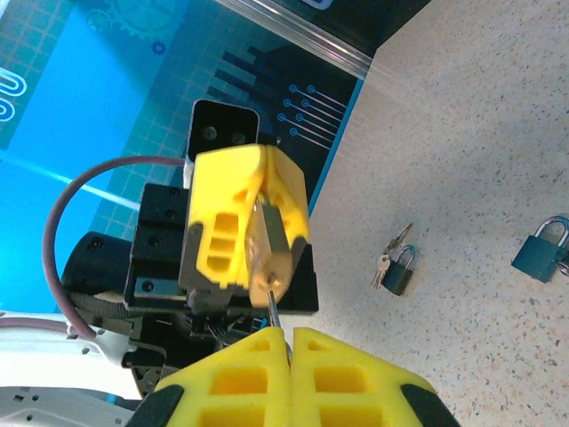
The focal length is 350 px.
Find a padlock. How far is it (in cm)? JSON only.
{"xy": [397, 275], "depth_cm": 34.8}
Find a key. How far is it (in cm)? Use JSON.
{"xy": [384, 261], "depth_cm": 39.6}
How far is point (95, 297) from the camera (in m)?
0.231
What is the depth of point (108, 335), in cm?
26.8
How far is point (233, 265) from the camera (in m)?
0.152
